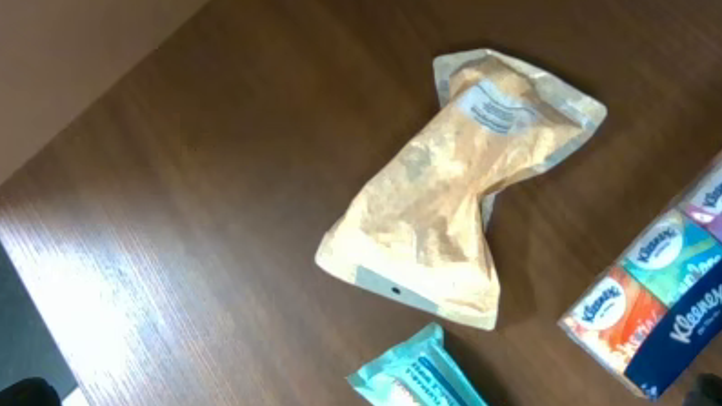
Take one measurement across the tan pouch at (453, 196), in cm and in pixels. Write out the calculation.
Real size: about 21.5 cm
Edge pixels: (399, 301), (524, 62)
Apparent size = sqrt((524 - 399)^2 + (301 - 62)^2) = 270 px
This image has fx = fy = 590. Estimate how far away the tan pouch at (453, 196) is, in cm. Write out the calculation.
Depth = focal length * real size / apparent size = 590 * 21.5 / 270 = 47.0 cm
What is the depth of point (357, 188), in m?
0.49
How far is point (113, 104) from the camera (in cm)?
56.9
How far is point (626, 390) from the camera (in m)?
0.41
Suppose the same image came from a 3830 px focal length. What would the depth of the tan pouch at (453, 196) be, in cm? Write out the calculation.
Depth = focal length * real size / apparent size = 3830 * 21.5 / 270 = 305.0 cm
